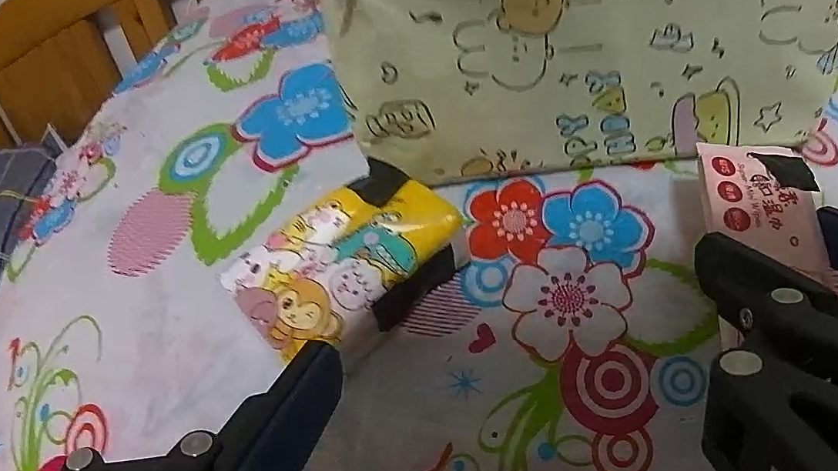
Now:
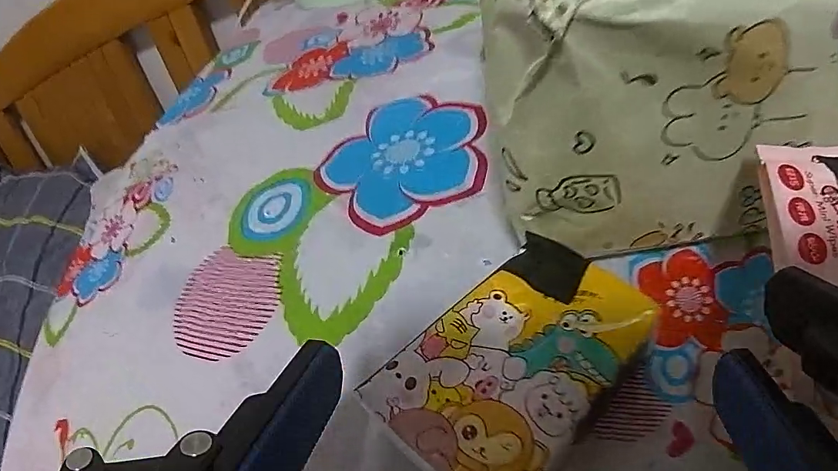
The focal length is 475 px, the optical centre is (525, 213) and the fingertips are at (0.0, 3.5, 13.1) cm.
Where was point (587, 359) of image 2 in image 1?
[387, 250]
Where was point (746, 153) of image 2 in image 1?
[551, 84]
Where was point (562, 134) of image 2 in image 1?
[372, 67]
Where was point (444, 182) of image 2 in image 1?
[330, 129]
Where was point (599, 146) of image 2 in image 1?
[402, 76]
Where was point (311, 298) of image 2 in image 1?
[213, 224]
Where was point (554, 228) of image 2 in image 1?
[389, 153]
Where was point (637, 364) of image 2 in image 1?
[452, 271]
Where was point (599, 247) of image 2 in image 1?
[433, 173]
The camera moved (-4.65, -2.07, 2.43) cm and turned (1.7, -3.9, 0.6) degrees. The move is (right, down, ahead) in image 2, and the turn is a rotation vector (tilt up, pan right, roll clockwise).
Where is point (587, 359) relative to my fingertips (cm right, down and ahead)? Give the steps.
Same point in image 1: (387, 250)
Lens distortion: small
Without the rotation = (387, 250) rotated by (-1.7, 3.9, -0.6) degrees = (422, 265)
Shift in x = 422 − 587 = -165 px
Pixels from centre = 422 − 525 = -103 px
Depth = (focal length × move right − pixels from centre × move ahead) ÷ shift = (475 × (-4.65) − (-103) × 2.43) ÷ (-165) = (-2208.75 − (-250.29)) ÷ (-165) = -1958.46 ÷ (-165) = 11.9 cm
Right of the camera = (x − centre x) × depth ÷ focal length = (587 − 525) × 11.9 ÷ 475 = 1.6 cm
Down from the camera = (y − centre y) × depth ÷ focal length = (359 − 213) × 11.9 ÷ 475 = 3.7 cm
From the fingertips = (right, down, depth) − fingertips = (1.6, 3.7, 11.9) − (0.0, 3.5, 13.1) = (1.6, 0.2, -1.2) cm
Would the fingertips close on that exact spot? yes
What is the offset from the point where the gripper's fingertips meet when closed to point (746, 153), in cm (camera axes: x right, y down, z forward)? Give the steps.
Same point in image 1: (551, 84)
Lens distortion: too large to triangulate
Estimated depth ≈ 12.6 cm
Right of the camera ≈ 6.4 cm
Down from the camera ≈ -1.7 cm
From the fingertips = (right, down, depth) − fingertips = (6.4, -1.7, 12.6) − (0.0, 3.5, 13.1) = (6.4, -5.2, -0.5) cm
Would the fingertips close on that exact spot? no
